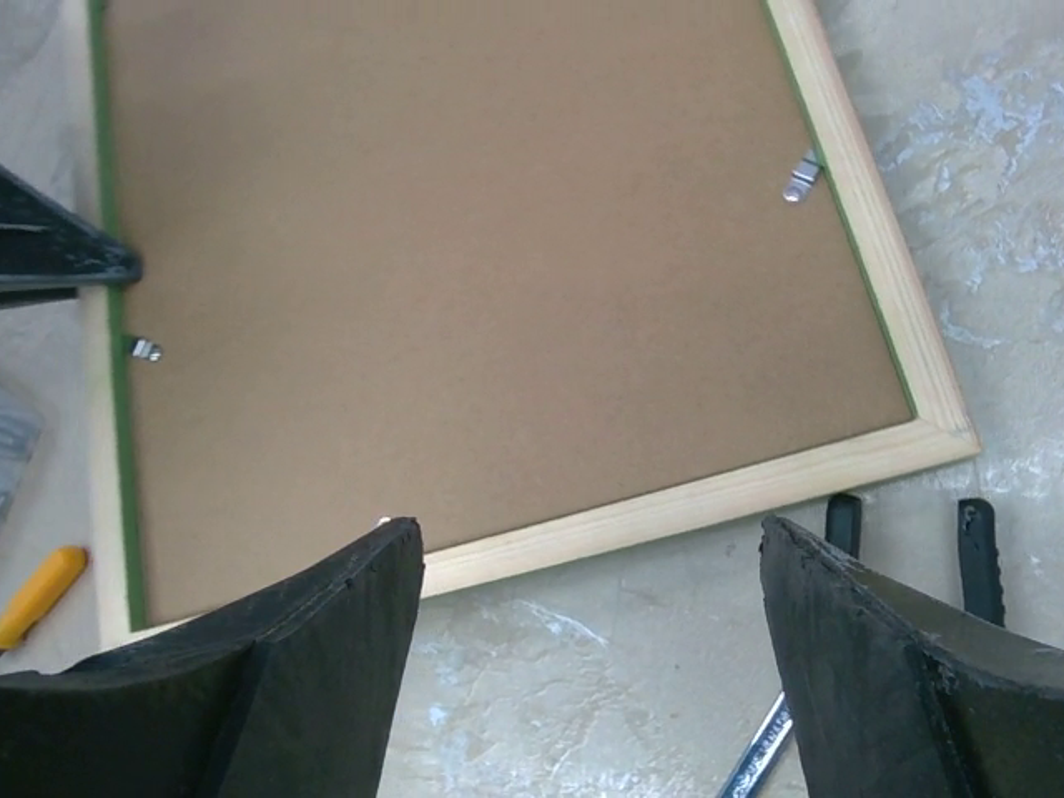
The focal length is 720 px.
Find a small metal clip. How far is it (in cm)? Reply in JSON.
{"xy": [805, 173], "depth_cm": 25.4}
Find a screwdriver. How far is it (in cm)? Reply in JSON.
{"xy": [37, 597], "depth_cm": 39.9}
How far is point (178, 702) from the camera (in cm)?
6.2
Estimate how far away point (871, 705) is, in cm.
8.7
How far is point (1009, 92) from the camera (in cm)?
24.6
